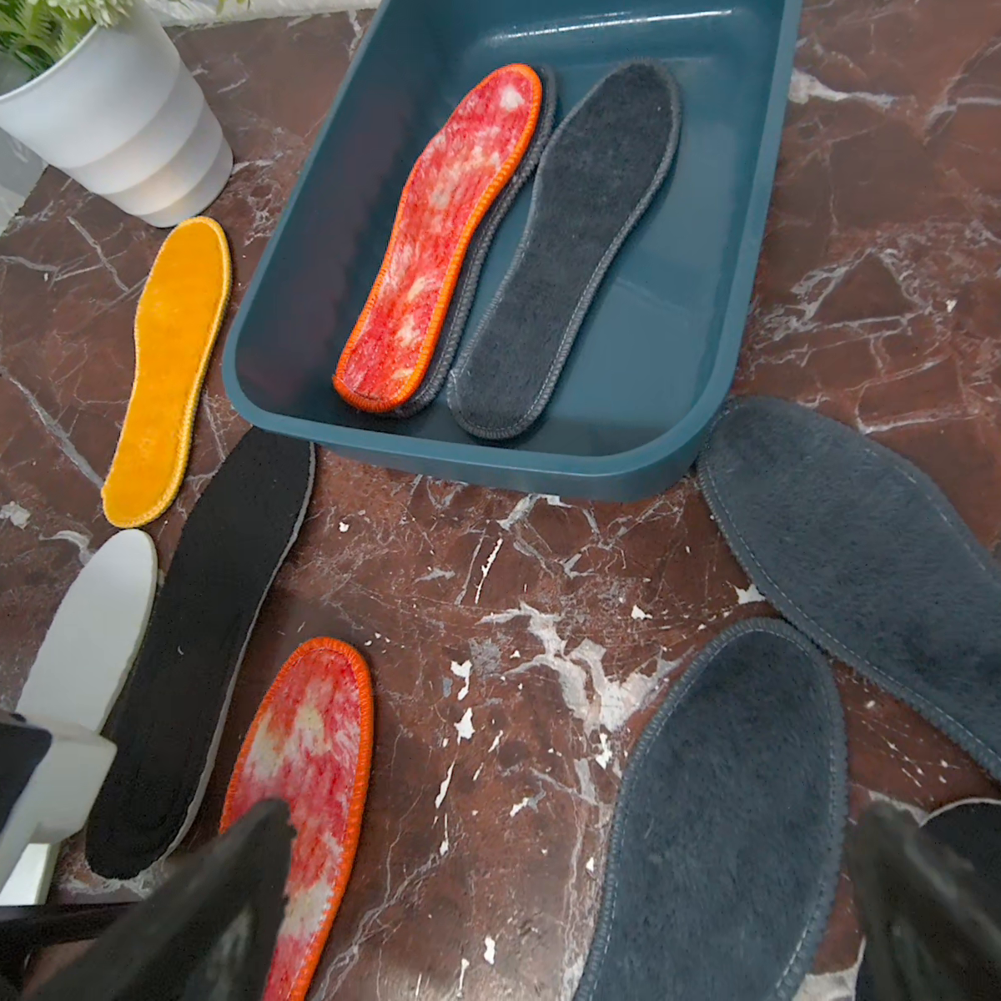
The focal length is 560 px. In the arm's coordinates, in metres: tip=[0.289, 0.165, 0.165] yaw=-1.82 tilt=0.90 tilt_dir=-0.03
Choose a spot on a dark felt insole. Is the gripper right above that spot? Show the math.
Dark felt insole: pixel (731, 805)
Going straight down, the gripper lands at: (661, 790)
Gap right in the picture ≈ 0.026 m
Gap up in the picture ≈ -0.005 m
Picture right, in the arm's axes = (cos(yaw), sin(yaw)) = (cos(-1.82), sin(-1.82)) = (-0.247, -0.969)
Picture up, in the arm's axes = (-sin(yaw), cos(yaw)) = (0.969, -0.247)
Move = gap right × picture right + gap up × picture up = 0.026 × (-0.247, -0.969) + (-0.005) × (0.969, -0.247) = (-0.011, -0.024) m
New position = tip + move = (0.289, 0.165) + (-0.011, -0.024) = (0.278, 0.141) m
Length of the move = √((-0.011)² + (-0.024)²) = 0.026 m
Lined up (within 0.02 m)? 0.026 ≥ 0.02, so no
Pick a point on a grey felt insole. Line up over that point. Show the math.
Grey felt insole: pixel (563, 251)
Going straight down, the gripper lands at: (661, 790)
Gap right in the picture ≈ -0.040 m
Gap up in the picture ≈ 0.260 m
Picture right, in the arm's axes = (cos(yaw), sin(yaw)) = (cos(-1.82), sin(-1.82)) = (-0.247, -0.969)
Picture up, in the arm's axes = (-sin(yaw), cos(yaw)) = (0.969, -0.247)
Move = gap right × picture right + gap up × picture up = -0.040 × (-0.247, -0.969) + 0.260 × (0.969, -0.247) = (0.262, -0.025) m
New position = tip + move = (0.289, 0.165) + (0.262, -0.025) = (0.551, 0.140) m
Length of the move = √(0.262² + (-0.025)²) = 0.263 m
Lined up before the move (within 0.02 m)? 0.263 ≥ 0.02, so no
